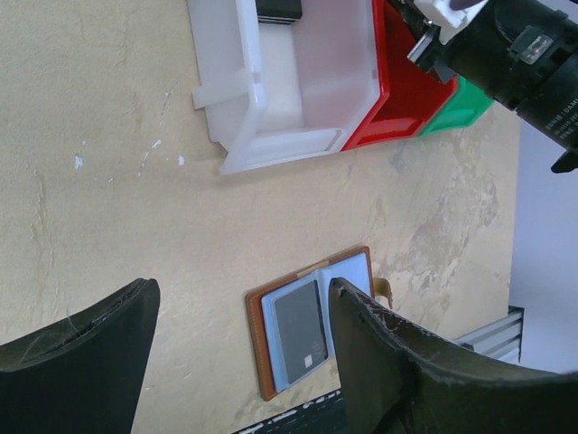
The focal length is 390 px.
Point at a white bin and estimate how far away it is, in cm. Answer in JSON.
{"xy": [286, 94], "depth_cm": 34.0}
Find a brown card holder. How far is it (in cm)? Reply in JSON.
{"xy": [255, 296], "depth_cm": 32.9}
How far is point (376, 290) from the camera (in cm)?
42.9
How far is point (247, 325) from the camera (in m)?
0.333
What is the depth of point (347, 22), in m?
0.293
